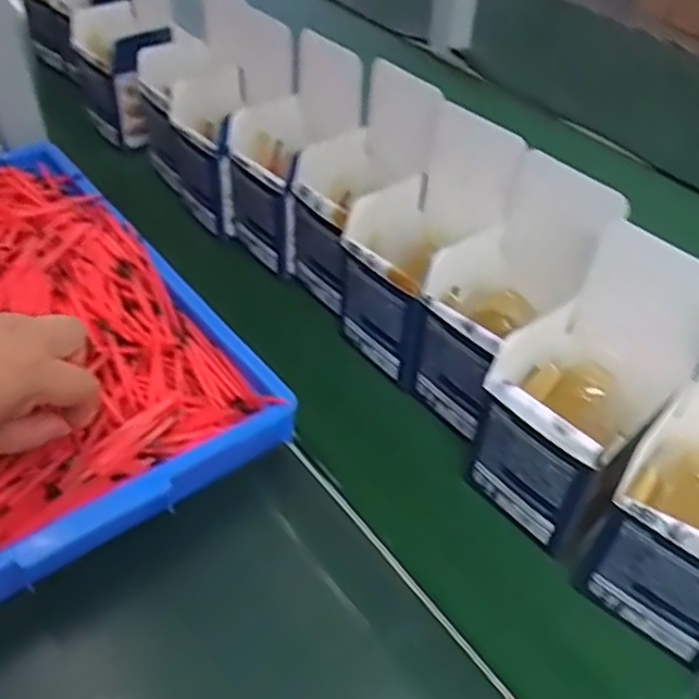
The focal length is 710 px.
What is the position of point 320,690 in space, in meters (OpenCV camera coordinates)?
(-0.016, 0.186, 0.388)

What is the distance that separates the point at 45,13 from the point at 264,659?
877 millimetres

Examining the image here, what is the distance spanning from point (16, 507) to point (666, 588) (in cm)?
36.9

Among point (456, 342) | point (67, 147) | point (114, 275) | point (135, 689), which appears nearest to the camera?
point (135, 689)

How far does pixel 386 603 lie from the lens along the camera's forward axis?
417mm

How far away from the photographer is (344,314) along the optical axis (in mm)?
571

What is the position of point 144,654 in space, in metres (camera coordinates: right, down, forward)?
(-0.115, 0.171, 0.398)

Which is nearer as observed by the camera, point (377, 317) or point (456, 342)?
point (456, 342)

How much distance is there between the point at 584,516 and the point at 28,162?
57.9 cm

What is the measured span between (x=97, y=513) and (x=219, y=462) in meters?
0.079

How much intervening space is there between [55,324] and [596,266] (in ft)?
1.083

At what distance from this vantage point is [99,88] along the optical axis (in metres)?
0.778

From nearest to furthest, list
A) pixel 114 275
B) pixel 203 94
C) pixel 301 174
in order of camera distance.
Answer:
pixel 114 275, pixel 301 174, pixel 203 94

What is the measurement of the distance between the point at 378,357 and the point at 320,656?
0.749 feet

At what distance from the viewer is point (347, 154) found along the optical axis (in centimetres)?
59.8

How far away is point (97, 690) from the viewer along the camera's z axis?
15.14 inches

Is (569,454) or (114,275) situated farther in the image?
(114,275)

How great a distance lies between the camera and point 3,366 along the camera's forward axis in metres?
0.413

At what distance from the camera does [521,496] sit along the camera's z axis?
446 millimetres

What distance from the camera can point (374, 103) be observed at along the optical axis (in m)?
0.580

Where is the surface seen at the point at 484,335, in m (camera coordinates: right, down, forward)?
(0.086, -0.009, 0.458)

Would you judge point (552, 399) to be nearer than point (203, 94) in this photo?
Yes

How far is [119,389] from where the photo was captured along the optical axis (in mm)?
486
